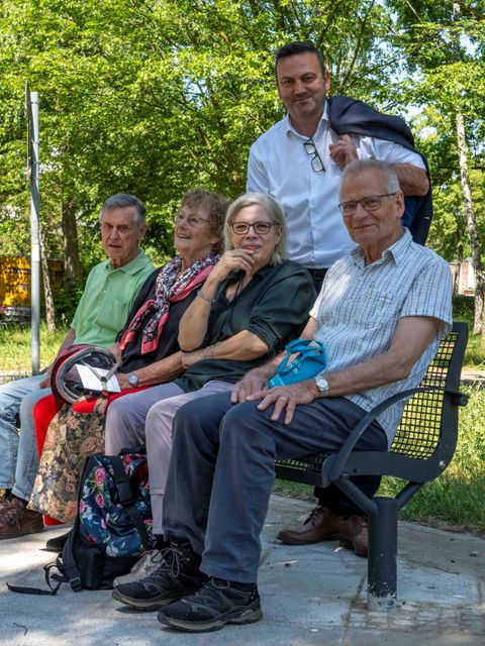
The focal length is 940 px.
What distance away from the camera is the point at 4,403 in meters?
5.13

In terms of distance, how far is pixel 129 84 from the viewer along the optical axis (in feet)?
52.7

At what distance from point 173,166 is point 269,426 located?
54.3 feet

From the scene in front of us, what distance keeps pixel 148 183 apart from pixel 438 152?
647 centimetres

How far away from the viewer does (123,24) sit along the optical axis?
16.1 m

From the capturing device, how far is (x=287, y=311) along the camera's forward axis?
423 cm

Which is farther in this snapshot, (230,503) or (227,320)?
(227,320)

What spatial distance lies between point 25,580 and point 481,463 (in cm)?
320

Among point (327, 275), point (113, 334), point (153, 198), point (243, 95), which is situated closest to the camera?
point (327, 275)

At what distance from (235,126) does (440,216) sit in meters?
20.4

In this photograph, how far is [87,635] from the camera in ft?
11.0

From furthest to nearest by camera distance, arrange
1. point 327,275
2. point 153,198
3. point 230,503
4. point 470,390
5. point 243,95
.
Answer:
1. point 153,198
2. point 243,95
3. point 470,390
4. point 327,275
5. point 230,503

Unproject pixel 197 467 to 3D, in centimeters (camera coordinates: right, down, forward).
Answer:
(-17, 55, 360)

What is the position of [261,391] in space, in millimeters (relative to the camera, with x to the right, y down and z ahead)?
(73, 267, 3684)

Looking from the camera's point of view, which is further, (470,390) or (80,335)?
(470,390)

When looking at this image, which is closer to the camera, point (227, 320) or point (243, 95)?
point (227, 320)

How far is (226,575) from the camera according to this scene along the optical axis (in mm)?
3328

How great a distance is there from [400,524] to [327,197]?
1757mm

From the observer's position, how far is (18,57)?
1783cm

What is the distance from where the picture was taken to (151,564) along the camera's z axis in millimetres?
3814

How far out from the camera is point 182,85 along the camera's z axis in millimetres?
15859

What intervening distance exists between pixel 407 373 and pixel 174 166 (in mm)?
16373

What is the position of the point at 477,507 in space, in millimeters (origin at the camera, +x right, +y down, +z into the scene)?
(1244, 976, 4988)
